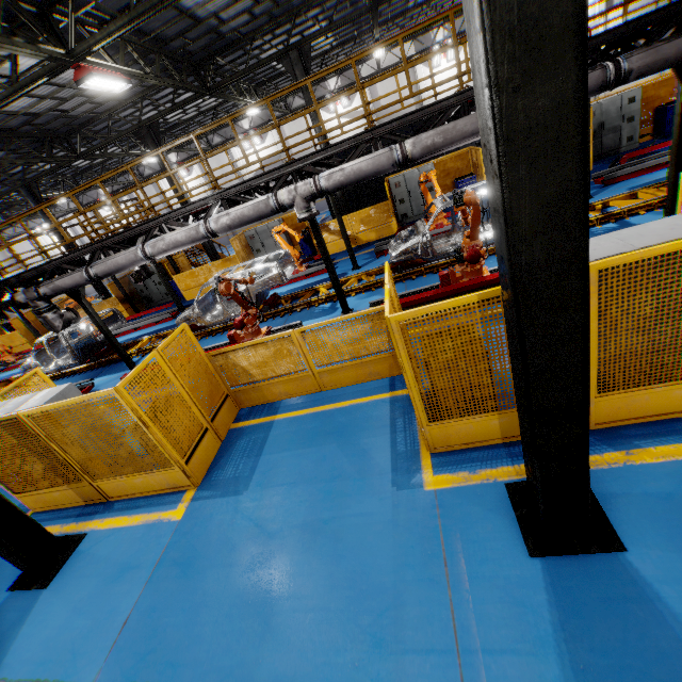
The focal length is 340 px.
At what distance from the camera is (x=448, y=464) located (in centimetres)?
460

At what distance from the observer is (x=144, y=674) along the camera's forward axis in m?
3.69

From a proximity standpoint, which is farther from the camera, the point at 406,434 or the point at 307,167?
the point at 307,167

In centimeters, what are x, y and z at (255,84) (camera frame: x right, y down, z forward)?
(-524, -1564, 2081)

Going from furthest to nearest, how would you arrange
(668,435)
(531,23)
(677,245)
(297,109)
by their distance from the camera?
1. (297,109)
2. (668,435)
3. (677,245)
4. (531,23)

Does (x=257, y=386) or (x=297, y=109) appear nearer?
(x=257, y=386)

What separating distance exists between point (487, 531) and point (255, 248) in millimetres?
17453

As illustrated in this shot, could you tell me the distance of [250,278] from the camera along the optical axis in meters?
9.77

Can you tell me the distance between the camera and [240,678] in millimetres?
3363

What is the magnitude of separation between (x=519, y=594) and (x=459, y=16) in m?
33.1

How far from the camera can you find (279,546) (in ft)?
14.5

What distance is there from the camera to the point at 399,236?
37.6ft

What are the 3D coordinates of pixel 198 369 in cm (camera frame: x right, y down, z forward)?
(-278, 55, 665)

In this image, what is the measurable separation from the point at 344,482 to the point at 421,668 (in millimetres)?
2217

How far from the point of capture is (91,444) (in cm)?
606

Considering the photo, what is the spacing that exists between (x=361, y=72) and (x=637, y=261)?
3003cm

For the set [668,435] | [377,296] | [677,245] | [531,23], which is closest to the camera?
[531,23]

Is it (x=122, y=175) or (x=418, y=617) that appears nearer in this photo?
(x=418, y=617)

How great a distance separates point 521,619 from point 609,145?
60.5 feet

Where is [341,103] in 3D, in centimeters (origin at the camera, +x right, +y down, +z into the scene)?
(4, -1862, 2678)

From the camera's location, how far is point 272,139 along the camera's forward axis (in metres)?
28.9

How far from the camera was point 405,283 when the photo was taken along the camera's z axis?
410 inches

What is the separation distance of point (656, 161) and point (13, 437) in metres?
18.2
